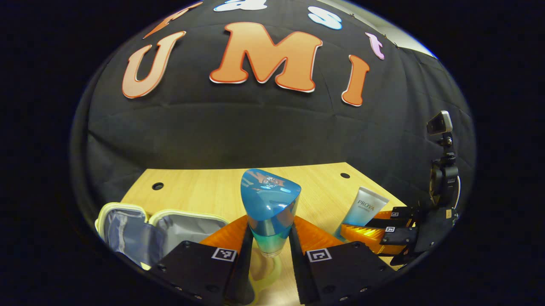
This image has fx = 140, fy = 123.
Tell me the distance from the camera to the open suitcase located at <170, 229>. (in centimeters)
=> 22.9 cm
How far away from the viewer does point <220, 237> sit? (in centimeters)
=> 8.6 cm
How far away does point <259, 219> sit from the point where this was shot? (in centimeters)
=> 7.8 cm
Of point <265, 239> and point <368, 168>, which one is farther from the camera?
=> Point <368, 168>
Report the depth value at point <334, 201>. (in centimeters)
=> 45.9 cm
